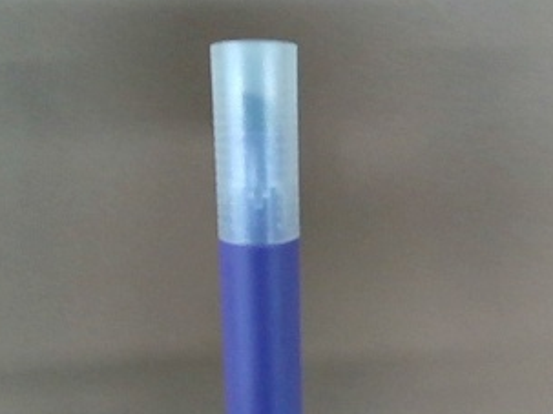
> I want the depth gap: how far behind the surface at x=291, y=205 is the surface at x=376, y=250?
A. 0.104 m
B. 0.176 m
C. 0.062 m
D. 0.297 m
C
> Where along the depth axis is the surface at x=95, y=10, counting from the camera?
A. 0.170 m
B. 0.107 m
A
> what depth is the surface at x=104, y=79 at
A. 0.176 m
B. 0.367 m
A
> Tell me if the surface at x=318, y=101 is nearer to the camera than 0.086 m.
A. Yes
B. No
B
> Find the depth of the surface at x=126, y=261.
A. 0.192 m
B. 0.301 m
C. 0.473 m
A
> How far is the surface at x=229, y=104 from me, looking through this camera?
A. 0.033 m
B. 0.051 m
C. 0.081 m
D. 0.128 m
D
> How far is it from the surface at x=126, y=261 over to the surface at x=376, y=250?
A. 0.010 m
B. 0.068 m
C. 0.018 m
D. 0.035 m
B
